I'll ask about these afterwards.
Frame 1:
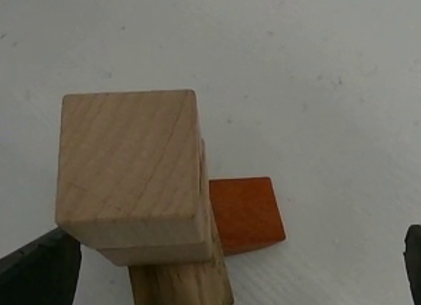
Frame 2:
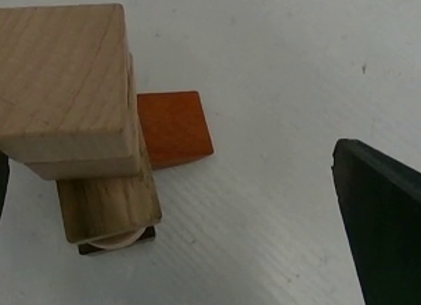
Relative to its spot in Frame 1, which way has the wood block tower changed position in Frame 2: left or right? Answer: left
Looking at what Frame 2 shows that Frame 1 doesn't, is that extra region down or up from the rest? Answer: down
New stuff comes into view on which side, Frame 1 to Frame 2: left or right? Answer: right
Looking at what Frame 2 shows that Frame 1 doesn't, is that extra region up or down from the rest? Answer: down
